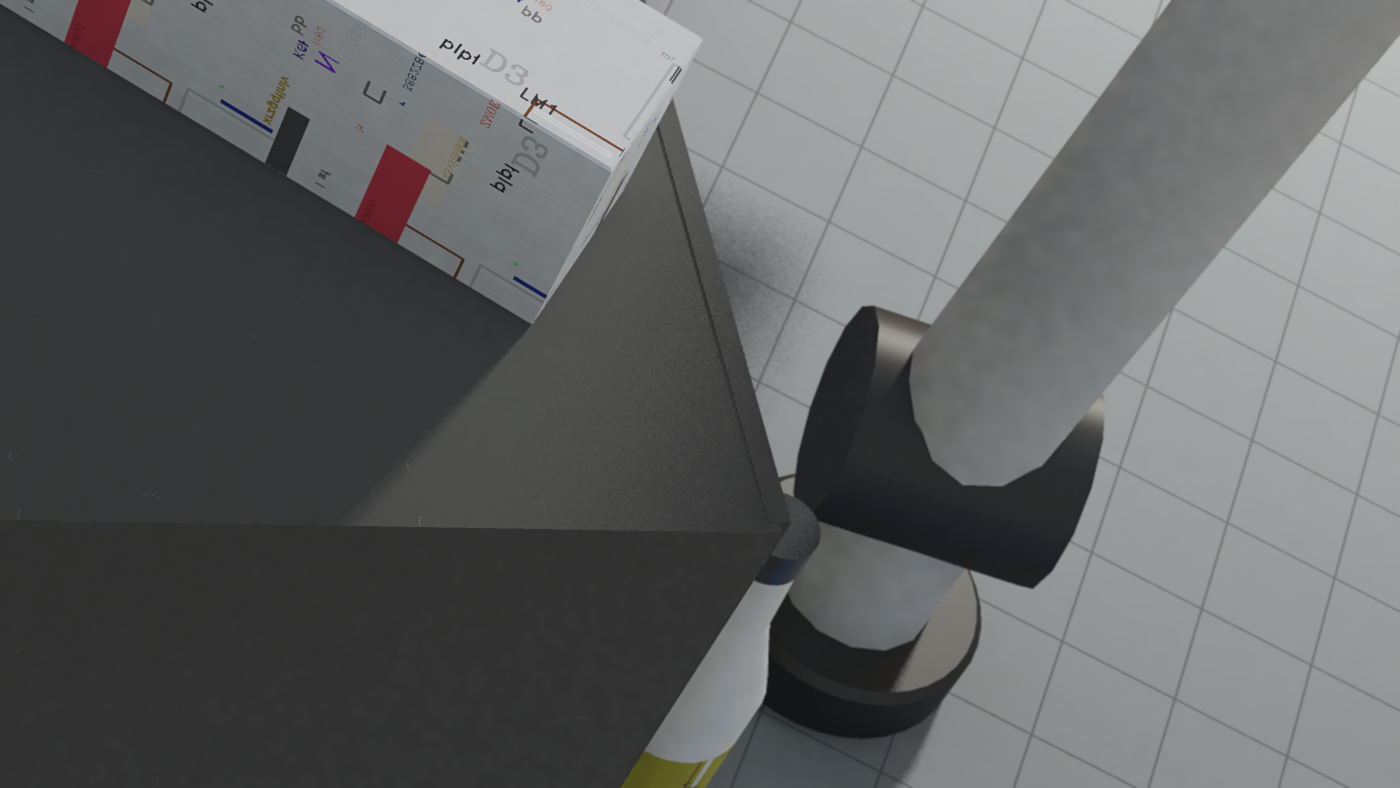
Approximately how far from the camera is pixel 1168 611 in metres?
1.730

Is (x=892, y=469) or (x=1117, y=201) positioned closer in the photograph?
(x=1117, y=201)

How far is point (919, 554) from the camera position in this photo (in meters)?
1.554

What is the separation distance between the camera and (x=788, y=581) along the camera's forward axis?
1.374 m

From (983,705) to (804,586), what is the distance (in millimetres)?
114

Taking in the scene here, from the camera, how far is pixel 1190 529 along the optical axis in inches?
69.53

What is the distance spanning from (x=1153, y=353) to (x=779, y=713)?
1.070ft

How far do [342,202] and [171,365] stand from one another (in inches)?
3.36

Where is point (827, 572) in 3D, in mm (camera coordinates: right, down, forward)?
(53, 75, 1584)

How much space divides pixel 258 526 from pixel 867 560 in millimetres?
550

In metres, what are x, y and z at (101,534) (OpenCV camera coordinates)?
(-0.164, 0.038, 1.036)

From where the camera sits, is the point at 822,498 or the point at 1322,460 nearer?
the point at 822,498

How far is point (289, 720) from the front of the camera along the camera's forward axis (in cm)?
114.1

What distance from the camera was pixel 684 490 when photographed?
111.1 centimetres

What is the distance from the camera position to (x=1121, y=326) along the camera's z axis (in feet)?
4.644

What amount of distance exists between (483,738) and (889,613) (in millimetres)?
437

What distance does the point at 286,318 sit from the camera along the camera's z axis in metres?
1.097

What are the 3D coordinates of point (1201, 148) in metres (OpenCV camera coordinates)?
(0.175, -0.086, 1.325)

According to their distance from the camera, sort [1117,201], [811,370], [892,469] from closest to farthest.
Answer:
[1117,201] < [892,469] < [811,370]

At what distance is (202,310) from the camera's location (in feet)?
3.569

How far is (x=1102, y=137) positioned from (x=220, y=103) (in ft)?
1.229

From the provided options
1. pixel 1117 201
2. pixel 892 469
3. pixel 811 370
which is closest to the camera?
pixel 1117 201
